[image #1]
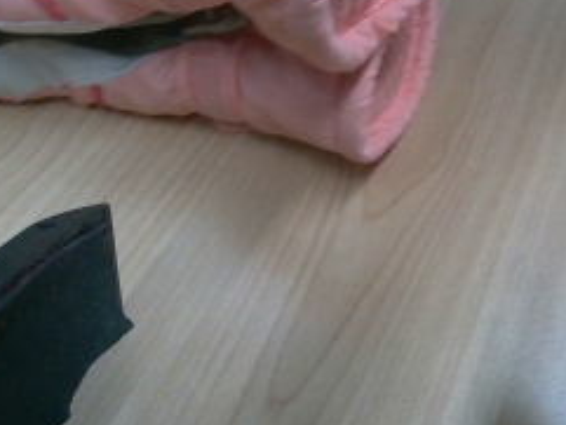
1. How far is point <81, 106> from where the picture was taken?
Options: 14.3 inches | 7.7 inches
7.7 inches
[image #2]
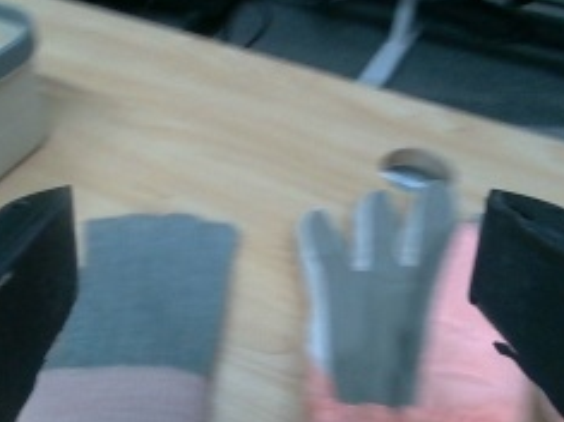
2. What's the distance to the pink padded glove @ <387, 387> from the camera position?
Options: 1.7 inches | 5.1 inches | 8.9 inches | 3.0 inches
8.9 inches
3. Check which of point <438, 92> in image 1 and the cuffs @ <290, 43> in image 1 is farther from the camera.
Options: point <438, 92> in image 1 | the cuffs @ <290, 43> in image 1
point <438, 92> in image 1
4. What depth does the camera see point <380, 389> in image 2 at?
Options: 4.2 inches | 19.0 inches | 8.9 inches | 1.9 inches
8.9 inches
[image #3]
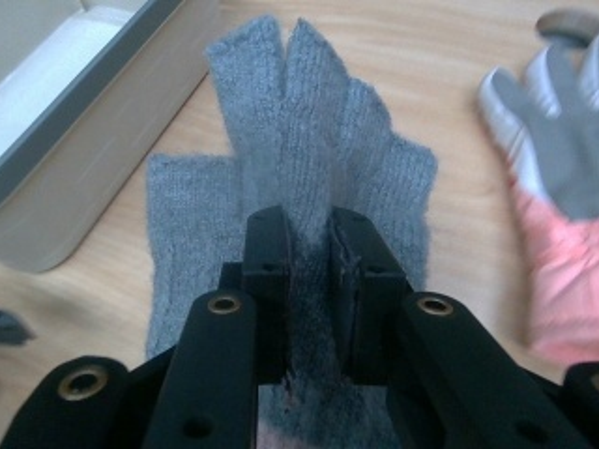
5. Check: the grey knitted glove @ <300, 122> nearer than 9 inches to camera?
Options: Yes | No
Yes
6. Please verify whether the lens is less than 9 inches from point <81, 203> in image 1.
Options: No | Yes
Yes
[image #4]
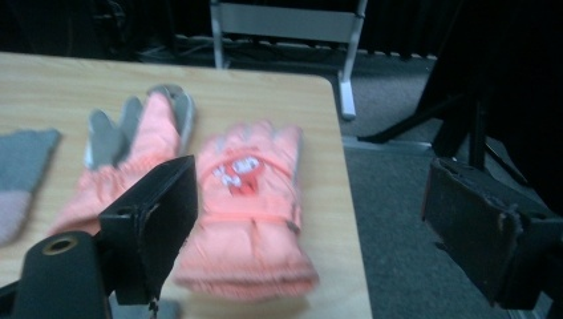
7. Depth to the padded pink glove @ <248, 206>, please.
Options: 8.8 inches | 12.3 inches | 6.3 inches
8.8 inches
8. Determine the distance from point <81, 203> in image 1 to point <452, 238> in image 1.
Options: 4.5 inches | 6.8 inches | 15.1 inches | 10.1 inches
4.5 inches
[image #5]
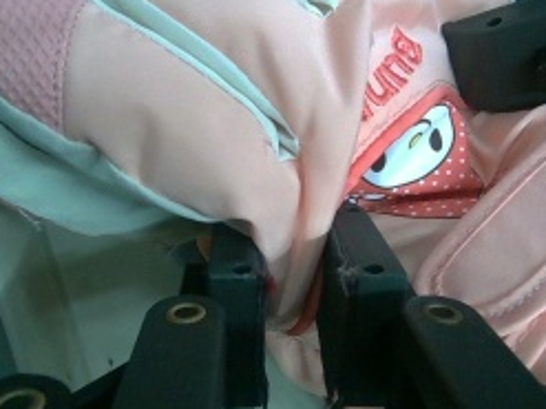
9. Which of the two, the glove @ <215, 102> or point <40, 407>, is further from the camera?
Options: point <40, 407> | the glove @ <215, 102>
the glove @ <215, 102>
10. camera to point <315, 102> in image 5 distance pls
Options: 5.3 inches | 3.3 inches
3.3 inches
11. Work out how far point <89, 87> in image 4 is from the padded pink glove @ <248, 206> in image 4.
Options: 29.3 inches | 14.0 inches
14.0 inches
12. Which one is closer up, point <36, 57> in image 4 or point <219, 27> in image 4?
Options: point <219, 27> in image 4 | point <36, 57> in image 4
point <36, 57> in image 4
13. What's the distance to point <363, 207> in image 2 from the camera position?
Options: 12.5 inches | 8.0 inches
12.5 inches
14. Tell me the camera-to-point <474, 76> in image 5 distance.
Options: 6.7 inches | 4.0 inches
4.0 inches
